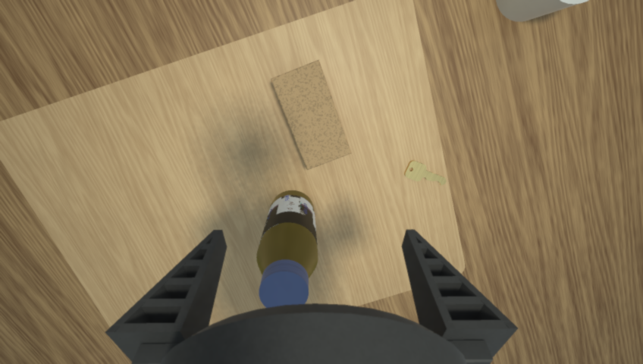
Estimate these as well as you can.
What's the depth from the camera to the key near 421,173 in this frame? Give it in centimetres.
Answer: 29.9 centimetres
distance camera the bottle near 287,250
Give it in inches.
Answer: 7.8 inches
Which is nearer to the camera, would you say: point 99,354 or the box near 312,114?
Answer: The box near 312,114
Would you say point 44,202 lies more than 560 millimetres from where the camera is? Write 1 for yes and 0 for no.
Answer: 0
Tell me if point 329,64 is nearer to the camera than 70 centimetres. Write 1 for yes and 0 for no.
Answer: 1
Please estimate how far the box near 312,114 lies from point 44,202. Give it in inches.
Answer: 10.7 inches
